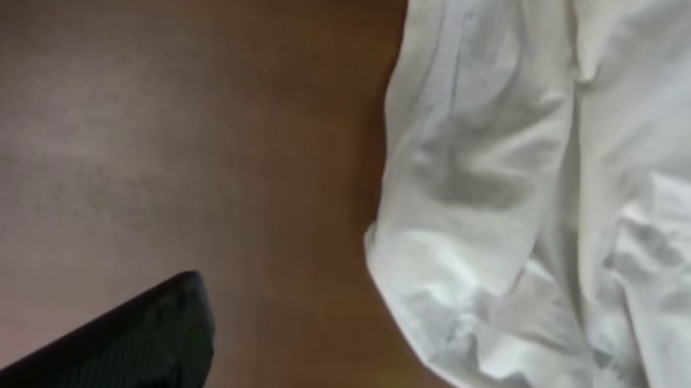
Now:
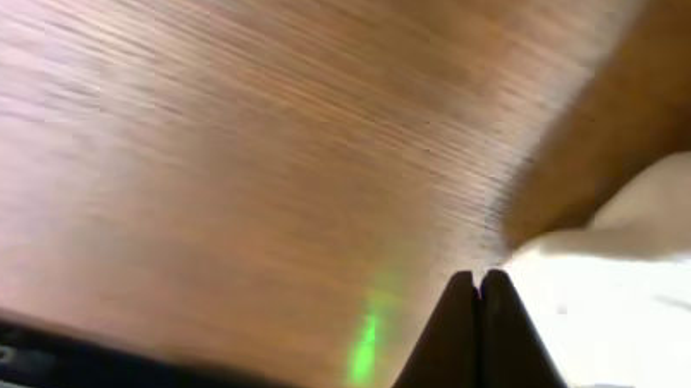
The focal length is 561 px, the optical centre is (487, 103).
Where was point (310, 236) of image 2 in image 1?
[315, 271]
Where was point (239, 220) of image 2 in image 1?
[283, 271]
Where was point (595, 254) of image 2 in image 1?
[423, 230]
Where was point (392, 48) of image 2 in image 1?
[324, 164]
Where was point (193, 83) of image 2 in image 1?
[261, 199]
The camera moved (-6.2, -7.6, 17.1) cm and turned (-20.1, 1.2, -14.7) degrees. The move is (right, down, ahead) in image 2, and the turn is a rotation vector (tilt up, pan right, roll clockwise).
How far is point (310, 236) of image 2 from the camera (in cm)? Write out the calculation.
Same point in image 1: (315, 271)
Lens distortion: small
Corrected for the turn = (315, 271) rotated by (20.1, -1.2, 14.7) degrees = (296, 23)
Shift in y = 23 − 236 = -213 px
Pixels from centre = 23 − 103 = -80 px
Depth = (focal length × move down − pixels from centre × move ahead) / shift = (561 × (-7.6) − (-80) × 17.1) / (-213) = (-4263.6 − (-1368)) / (-213) = -2895.6 / (-213) = 13.6 cm
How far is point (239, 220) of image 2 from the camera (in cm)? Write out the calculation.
Same point in image 1: (283, 271)
Lens distortion: small
Corrected for the turn = (283, 271) rotated by (20.1, -1.2, 14.7) degrees = (264, 15)
Shift in y = 15 − 220 = -205 px
Pixels from centre = 15 − 103 = -88 px
Depth = (focal length × move down − pixels from centre × move ahead) / shift = (561 × (-7.6) − (-88) × 17.1) / (-205) = (-4263.6 − (-1504.8)) / (-205) = -2758.8 / (-205) = 13.5 cm
